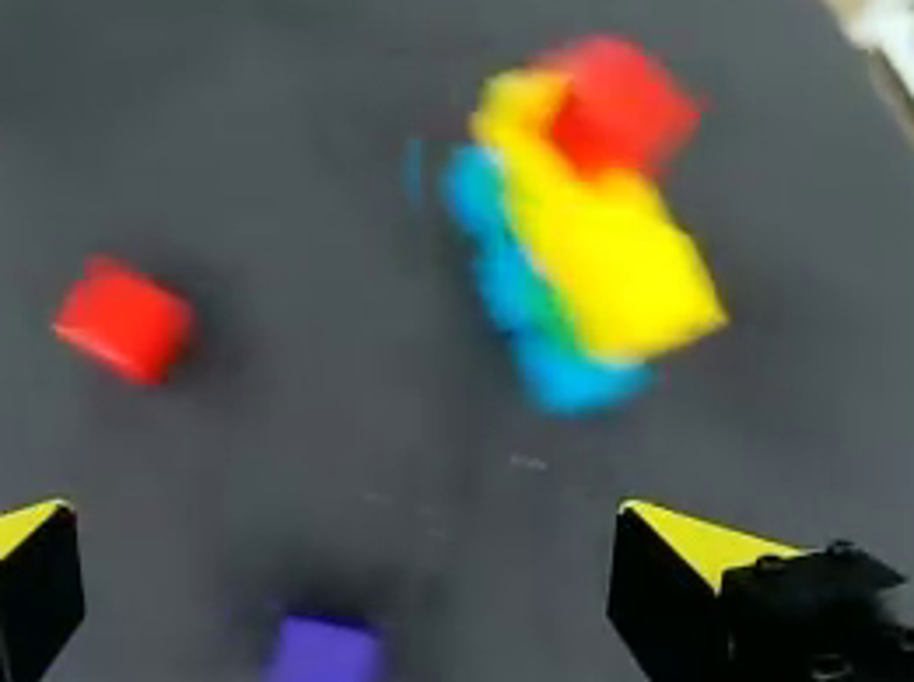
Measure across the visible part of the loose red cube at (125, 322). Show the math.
Real size ≈ 3.4 cm
Edge pixels: (101, 362), (153, 278)
Size in the image = √((153 - 101)² + (362 - 278)²) = 99 px
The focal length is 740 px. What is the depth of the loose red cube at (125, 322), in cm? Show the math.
Distance = focal length × real size / size in the image = 740 × 3.4 / 99 = 25.4 cm
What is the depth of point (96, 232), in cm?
28.8
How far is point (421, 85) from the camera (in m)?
0.335
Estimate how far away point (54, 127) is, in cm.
30.6
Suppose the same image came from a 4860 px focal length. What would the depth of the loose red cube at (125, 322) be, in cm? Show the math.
Distance = focal length × real size / size in the image = 4860 × 3.4 / 99 = 166.9 cm
